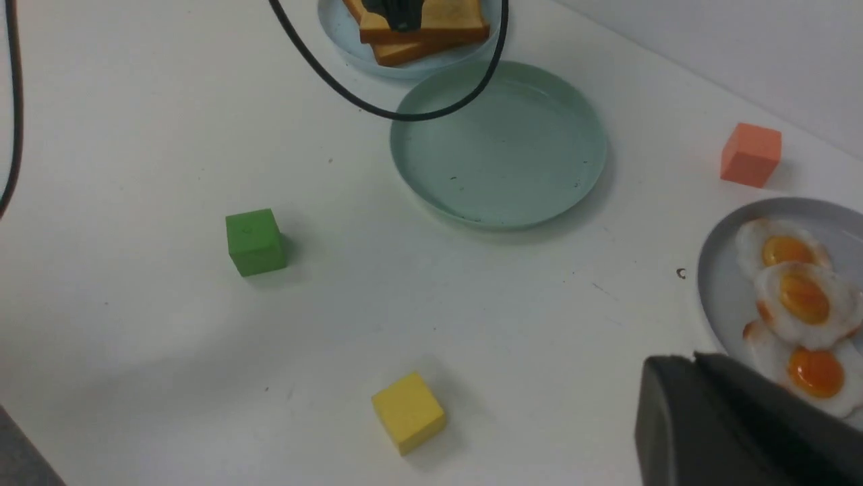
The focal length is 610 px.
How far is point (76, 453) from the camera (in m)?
0.408
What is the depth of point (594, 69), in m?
0.603
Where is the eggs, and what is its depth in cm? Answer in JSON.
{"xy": [799, 296], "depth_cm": 44.6}
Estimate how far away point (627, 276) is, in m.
0.482
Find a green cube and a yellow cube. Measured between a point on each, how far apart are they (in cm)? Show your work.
Green cube: at (254, 241), depth ≈ 45.4 cm
Yellow cube: at (408, 411), depth ≈ 39.0 cm
Offset in the image plane ≈ 16.1 cm
Depth offset = 45.4 − 39.0 = 6.4 cm
Straight-line distance = √(offset in the image plane² + depth offset²) = √(16.1² + 6.4²) = 17.3 cm
